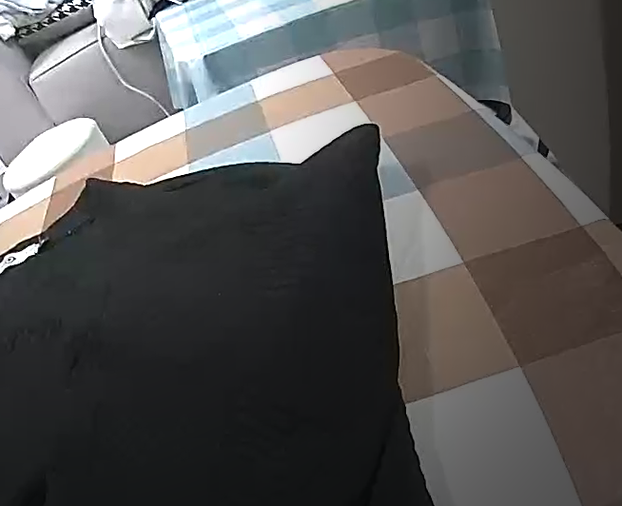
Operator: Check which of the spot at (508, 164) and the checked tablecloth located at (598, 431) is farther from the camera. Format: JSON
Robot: {"answer": "spot at (508, 164)"}
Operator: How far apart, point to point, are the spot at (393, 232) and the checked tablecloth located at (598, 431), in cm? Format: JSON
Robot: {"answer_cm": 15.3}
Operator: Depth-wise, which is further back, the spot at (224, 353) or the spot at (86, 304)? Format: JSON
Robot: {"answer": "spot at (86, 304)"}
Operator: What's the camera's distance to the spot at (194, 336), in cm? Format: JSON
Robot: {"answer_cm": 28.3}
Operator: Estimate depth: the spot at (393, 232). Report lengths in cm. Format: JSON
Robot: {"answer_cm": 31.4}
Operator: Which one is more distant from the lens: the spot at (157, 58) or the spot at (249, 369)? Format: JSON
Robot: {"answer": "spot at (157, 58)"}
